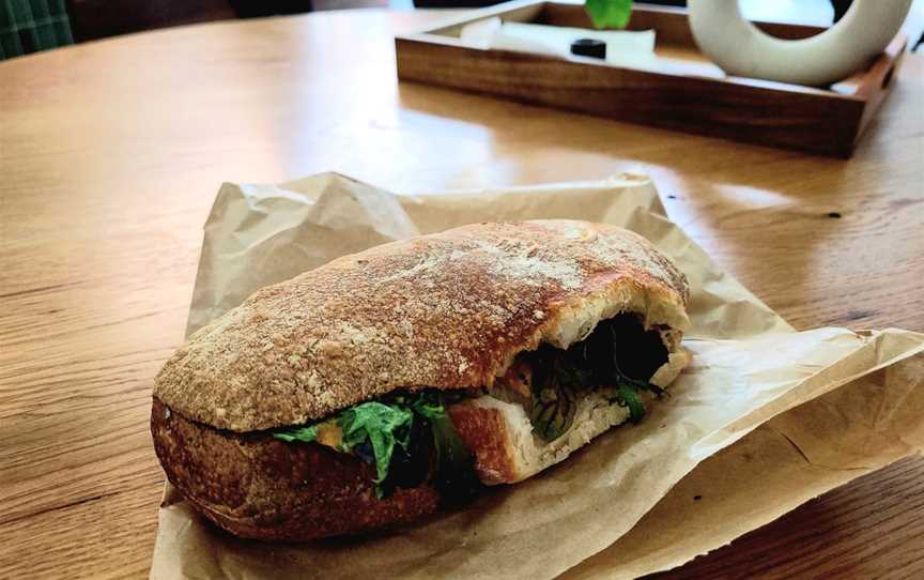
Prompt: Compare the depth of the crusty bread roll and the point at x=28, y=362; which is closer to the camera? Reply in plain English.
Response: The crusty bread roll is in front.

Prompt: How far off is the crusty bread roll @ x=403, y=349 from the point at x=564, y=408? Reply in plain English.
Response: They're about 0.065 m apart.

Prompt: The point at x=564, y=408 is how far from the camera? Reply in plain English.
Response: Roughly 0.393 m.

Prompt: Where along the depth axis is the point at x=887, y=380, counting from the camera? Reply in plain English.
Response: Maybe 0.393 m.

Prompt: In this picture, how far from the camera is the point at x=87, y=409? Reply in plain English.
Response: Close to 0.422 m.

